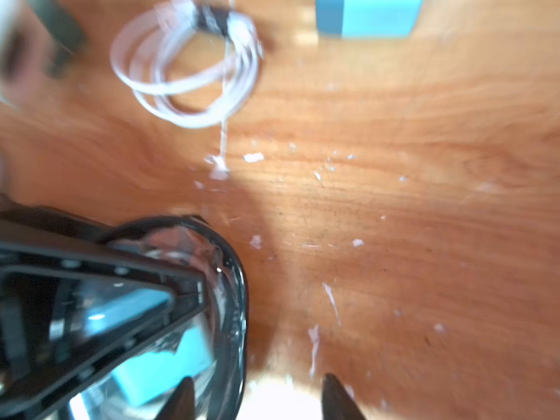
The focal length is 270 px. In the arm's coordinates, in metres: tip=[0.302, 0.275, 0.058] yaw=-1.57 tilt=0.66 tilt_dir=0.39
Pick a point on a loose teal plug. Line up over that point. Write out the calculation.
Loose teal plug: at (367, 18)
Going straight down, the gripper lands at: (286, 355)
Gap right in the picture ≈ 0.043 m
Gap up in the picture ≈ 0.146 m
Picture right, in the arm's axes = (cos(yaw), sin(yaw)) = (cos(-1.57), sin(-1.57)) = (0.001, -1.000)
Picture up, in the arm's axes = (-sin(yaw), cos(yaw)) = (1.000, 0.001)
Move = gap right × picture right + gap up × picture up = 0.043 × (0.001, -1.000) + 0.146 × (1.000, 0.001) = (0.146, -0.043) m
New position = tip + move = (0.302, 0.275) + (0.146, -0.043) = (0.448, 0.232) m
Distance to move = √(0.146² + (-0.043)²) = 0.152 m
Lined up before moving (within 0.02 m)? 0.152 ≥ 0.02, so no
